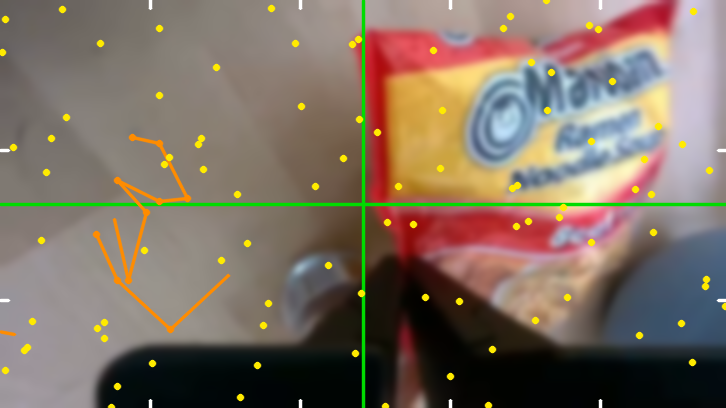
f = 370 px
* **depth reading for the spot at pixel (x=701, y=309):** 15.7 centimetres.
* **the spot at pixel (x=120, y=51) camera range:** 10.9 centimetres.
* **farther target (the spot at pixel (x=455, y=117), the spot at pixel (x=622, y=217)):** The spot at pixel (x=622, y=217).
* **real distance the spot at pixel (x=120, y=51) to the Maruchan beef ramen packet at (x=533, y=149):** 12.6 centimetres.
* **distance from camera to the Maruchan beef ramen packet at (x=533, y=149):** 10.6 centimetres.
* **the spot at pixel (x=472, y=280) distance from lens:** 11.3 centimetres.
